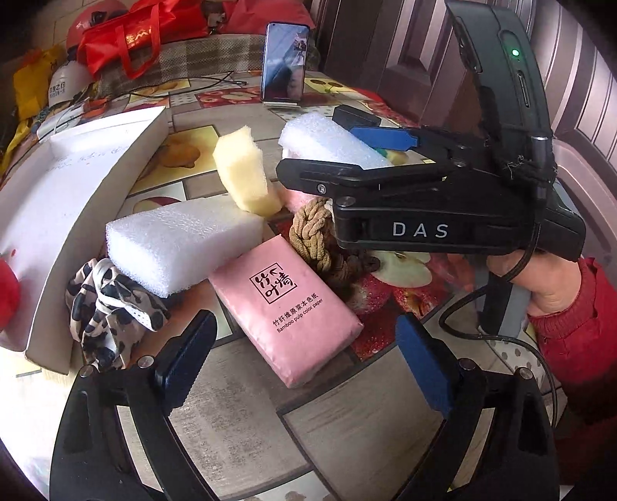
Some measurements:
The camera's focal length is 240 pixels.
The estimated depth of the yellow sponge at (243, 174) from the camera is 12.8 cm.
In camera coordinates, the pink tissue pack at (285, 308) has a depth of 11.0 cm.
The distance from the leopard-print cloth at (104, 305) to the yellow sponge at (243, 174) is 10.6 cm.
The photo places the leopard-print cloth at (104, 305) at a depth of 8.6 cm.
The camera is separated from the point at (135, 347) by 10.2 cm.
From the lens, the point at (499, 337) is about 13.0 cm away.
Seen from the camera, the point at (338, 346) lies at a depth of 10.6 cm.
